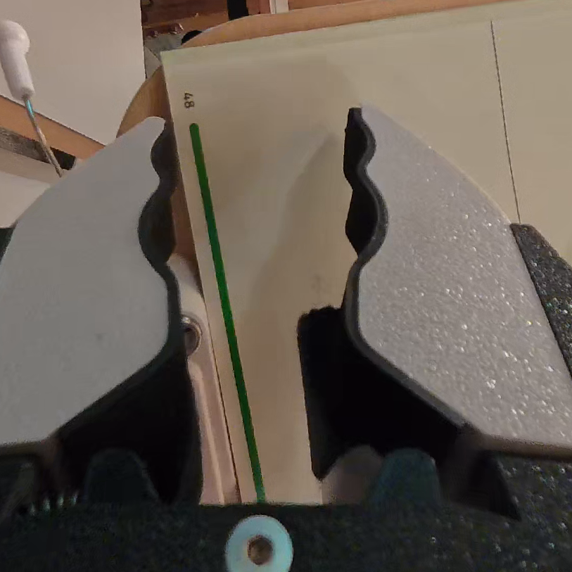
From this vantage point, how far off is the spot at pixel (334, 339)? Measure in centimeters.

About 15.5 centimeters.

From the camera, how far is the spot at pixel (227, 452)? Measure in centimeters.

Roughly 16.1 centimeters from the viewpoint.

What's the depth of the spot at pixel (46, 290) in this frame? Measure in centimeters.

Estimated at 8.2 centimeters.

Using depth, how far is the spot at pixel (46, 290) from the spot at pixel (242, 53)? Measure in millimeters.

It comes to 88 millimeters.

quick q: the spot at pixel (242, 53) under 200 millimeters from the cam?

yep

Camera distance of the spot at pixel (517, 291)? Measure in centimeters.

Depth: 8.3 centimeters.

